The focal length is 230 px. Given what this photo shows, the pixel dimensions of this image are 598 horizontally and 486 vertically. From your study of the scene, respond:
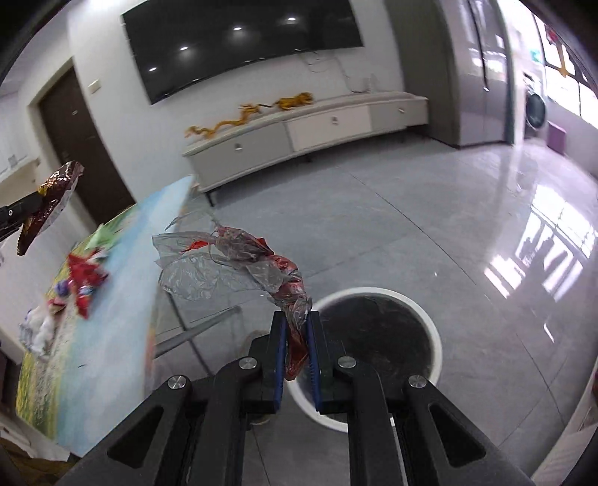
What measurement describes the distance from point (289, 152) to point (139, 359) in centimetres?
142.2

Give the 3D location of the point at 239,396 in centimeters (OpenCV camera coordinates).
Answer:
(-1.7, 4.1, 6.0)

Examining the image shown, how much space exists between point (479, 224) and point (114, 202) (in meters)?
3.017

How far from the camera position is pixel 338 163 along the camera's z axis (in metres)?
1.422

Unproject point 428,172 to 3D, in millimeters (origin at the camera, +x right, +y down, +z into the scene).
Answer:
(793, -522, 1132)

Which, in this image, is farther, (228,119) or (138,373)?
(228,119)

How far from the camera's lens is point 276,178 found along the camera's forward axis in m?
1.464

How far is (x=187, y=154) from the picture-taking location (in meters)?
1.143

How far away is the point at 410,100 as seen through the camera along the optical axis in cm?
125.5

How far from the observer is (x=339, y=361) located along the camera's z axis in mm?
75

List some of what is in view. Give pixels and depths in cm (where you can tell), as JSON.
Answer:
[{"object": "white-rimmed bin", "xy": [377, 337], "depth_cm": 45.7}, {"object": "table", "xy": [112, 318], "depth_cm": 21.0}, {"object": "crumpled clear-and-red plastic wrapper", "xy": [239, 262]}]

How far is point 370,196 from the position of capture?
1078 mm

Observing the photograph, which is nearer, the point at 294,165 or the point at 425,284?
the point at 425,284

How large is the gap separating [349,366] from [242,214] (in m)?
1.238

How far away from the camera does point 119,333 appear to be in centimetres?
19.0

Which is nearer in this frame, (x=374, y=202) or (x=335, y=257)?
(x=335, y=257)

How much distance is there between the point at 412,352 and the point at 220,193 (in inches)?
60.26

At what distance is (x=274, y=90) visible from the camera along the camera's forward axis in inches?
50.10
